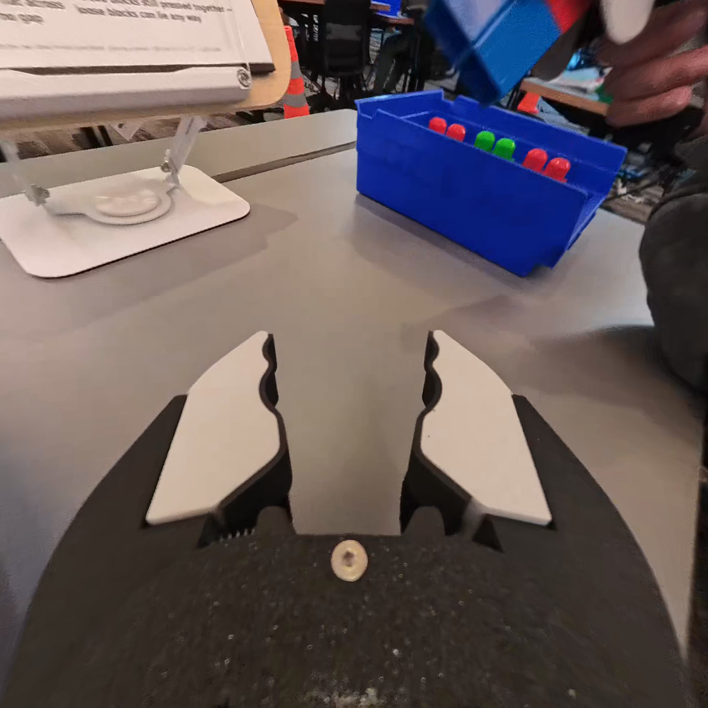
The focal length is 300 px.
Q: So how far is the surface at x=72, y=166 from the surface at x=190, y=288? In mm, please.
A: 301 millimetres.
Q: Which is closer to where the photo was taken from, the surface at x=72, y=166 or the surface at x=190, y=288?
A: The surface at x=190, y=288.
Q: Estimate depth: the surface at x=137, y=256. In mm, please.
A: 295 millimetres.
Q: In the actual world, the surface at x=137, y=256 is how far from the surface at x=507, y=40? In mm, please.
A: 335 millimetres.
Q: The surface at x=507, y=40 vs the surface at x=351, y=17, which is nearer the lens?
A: The surface at x=507, y=40.
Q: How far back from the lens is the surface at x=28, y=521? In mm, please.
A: 156 millimetres.
